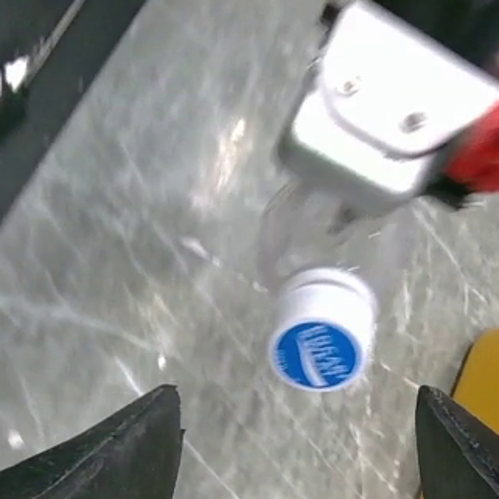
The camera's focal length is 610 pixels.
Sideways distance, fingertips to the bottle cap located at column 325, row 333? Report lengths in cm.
Right 0.7cm
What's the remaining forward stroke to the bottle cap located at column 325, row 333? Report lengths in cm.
2.7cm
